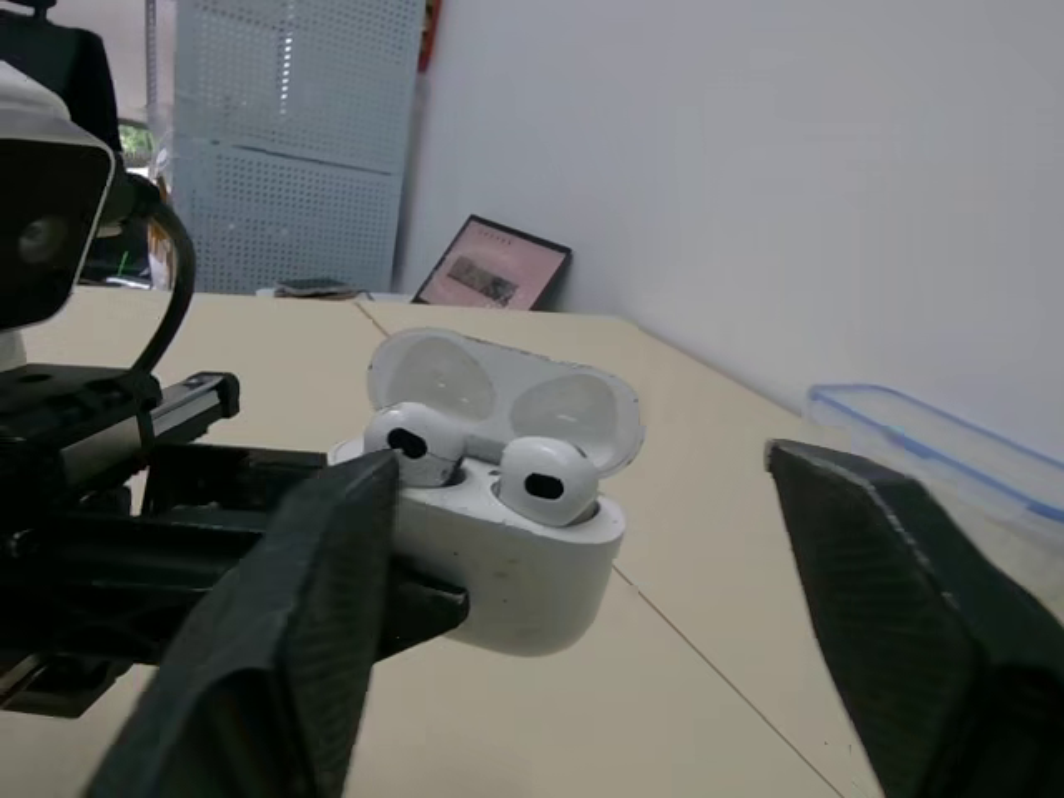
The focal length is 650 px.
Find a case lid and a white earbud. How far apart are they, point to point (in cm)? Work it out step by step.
Case lid: at (504, 391), depth: about 12.0 cm
White earbud: at (549, 481), depth: about 10.7 cm
Gap across the image: about 1.7 cm
Depth gap = 12.0 - 10.7 = 1.3 cm
Total distance = sqrt(gap across the image^2 + depth gap^2) = sqrt(1.7^2 + 1.3^2) = 2.1 cm
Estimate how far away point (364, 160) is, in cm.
127.3
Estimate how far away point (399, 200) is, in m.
1.353
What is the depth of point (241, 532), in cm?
10.7
